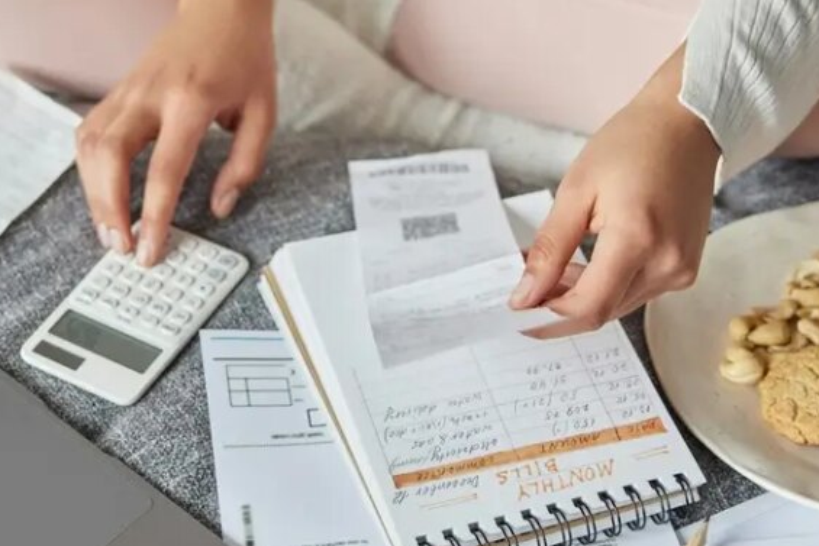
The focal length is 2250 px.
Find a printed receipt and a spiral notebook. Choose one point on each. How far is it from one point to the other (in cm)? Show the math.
Printed receipt: at (435, 254), depth: about 126.7 cm
Spiral notebook: at (483, 425), depth: about 116.9 cm
Offset across the image: about 8.9 cm
Depth offset = 126.7 - 116.9 = 9.8 cm
Straight-line distance = sqrt(offset across the image^2 + depth offset^2) = sqrt(8.9^2 + 9.8^2) = 13.2 cm
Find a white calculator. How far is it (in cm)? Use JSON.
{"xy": [134, 316], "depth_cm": 125.5}
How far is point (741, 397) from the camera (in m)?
1.179
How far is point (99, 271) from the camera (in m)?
1.287
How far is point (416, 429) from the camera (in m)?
1.169
